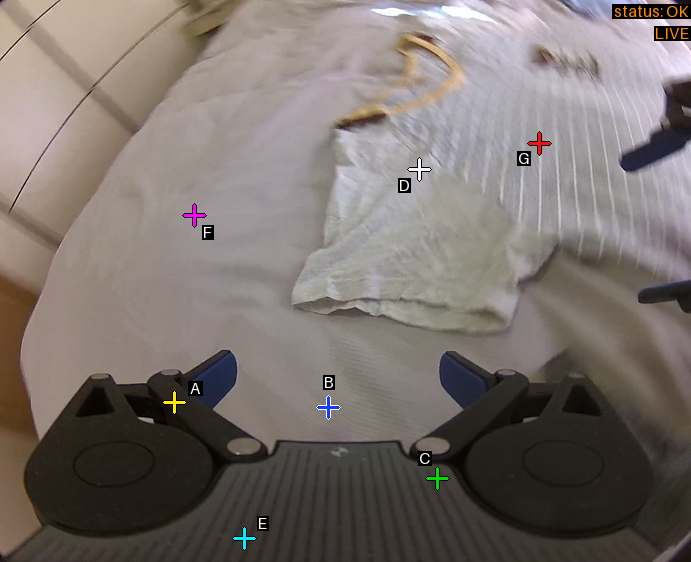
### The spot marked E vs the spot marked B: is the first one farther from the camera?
Nope

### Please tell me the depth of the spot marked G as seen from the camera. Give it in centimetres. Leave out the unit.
26.5

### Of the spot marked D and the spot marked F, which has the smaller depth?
spot marked D

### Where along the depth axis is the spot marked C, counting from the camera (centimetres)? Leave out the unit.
5.2

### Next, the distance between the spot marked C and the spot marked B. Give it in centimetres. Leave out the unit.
19.1

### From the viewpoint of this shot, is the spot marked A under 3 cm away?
Nope

